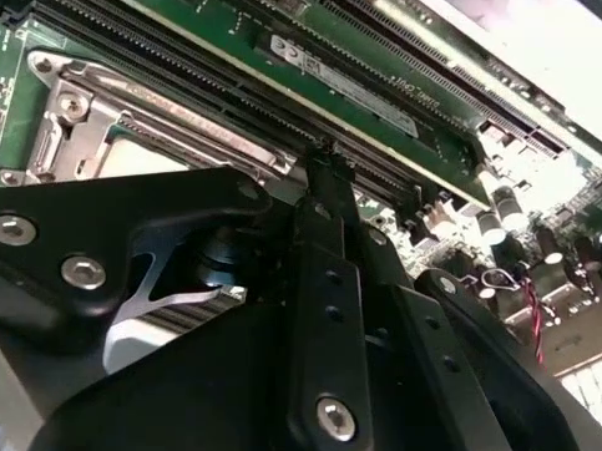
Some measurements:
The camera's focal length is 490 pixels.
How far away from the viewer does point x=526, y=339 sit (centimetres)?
Roughly 20.8 centimetres.
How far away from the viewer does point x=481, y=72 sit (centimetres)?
Roughly 6.7 centimetres.
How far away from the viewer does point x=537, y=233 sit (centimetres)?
Roughly 18.9 centimetres.
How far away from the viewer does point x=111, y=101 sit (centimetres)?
Roughly 14.9 centimetres.
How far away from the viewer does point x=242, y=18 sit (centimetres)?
Roughly 12.2 centimetres.
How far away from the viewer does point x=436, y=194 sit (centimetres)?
Roughly 16.3 centimetres.
